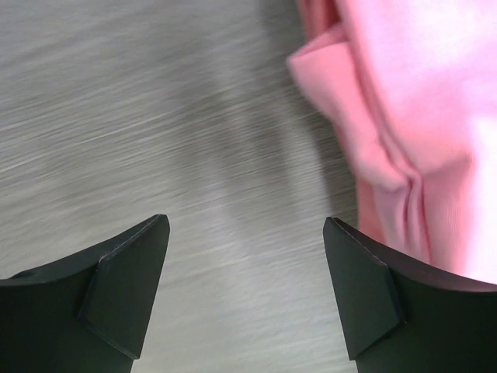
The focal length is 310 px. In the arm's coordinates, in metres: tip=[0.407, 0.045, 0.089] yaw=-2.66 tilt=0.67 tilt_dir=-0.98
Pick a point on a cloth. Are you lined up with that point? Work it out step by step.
Cloth: pixel (401, 73)
Spot straight below the gripper: (254, 191)
Gap right in the image ≈ 0.059 m
Gap up in the image ≈ 0.066 m
Image right, in the arm's axes = (cos(yaw), sin(yaw)) = (cos(-2.66), sin(-2.66)) = (-0.886, -0.463)
Image up, in the arm's axes = (-sin(yaw), cos(yaw)) = (0.463, -0.886)
Move = gap right * image right + gap up * image up = 0.059 * (-0.886, -0.463) + 0.066 * (0.463, -0.886) = (-0.022, -0.086) m
New position = tip + move = (0.407, 0.045) + (-0.022, -0.086) = (0.385, -0.041) m
Distance to move = sqrt((-0.022)^2 + (-0.086)^2) = 0.089 m
Lined up (within 0.02 m)? 0.089 >= 0.02, so no
